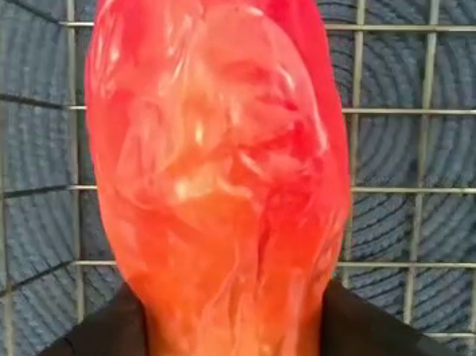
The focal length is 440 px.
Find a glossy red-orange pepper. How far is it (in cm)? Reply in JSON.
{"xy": [217, 122], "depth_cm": 8.2}
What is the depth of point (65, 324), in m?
0.17
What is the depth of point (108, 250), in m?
0.17
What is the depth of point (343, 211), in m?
0.09
